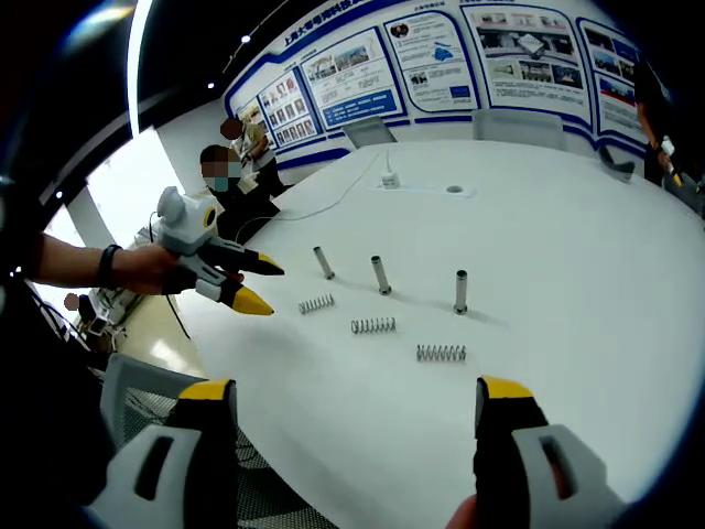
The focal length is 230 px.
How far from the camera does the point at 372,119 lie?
60.35 inches

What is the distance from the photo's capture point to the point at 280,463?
0.165m

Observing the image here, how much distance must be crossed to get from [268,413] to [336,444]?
0.299 feet

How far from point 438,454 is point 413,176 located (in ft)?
2.063

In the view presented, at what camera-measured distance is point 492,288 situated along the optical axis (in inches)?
10.09

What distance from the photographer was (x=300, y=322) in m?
0.312

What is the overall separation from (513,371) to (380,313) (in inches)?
6.82

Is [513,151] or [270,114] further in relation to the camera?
[270,114]

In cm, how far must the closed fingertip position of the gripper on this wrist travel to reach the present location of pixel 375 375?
10.9

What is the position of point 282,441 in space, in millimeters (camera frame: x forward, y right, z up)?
(186, -78, -176)

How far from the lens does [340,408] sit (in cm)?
20.4

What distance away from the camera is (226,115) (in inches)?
132.77

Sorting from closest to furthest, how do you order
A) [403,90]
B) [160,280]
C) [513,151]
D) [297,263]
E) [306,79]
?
[160,280], [297,263], [513,151], [403,90], [306,79]

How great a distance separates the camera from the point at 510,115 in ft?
2.092

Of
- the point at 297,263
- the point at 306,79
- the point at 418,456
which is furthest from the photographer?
the point at 306,79

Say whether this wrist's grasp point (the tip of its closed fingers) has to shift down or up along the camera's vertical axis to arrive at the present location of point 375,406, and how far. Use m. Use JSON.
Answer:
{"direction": "down", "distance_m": 0.067}

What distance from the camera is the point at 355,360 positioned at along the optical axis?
0.244 meters

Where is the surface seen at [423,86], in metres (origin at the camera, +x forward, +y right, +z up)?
(1.547, 0.608, 1.707)

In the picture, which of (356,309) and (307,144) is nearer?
(356,309)

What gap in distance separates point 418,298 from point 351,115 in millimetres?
2675

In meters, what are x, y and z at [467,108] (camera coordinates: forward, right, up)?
(1.483, 0.970, 1.443)

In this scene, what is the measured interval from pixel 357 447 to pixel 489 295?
0.225m

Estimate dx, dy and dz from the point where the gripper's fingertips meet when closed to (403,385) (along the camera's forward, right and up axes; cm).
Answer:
(8.0, 4.2, -4.9)

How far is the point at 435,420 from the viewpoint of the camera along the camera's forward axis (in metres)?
0.169

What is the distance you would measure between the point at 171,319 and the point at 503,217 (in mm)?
2889

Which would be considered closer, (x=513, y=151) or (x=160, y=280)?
(x=160, y=280)

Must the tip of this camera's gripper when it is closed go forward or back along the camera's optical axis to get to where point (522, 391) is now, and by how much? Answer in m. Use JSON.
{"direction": "back", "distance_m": 0.049}
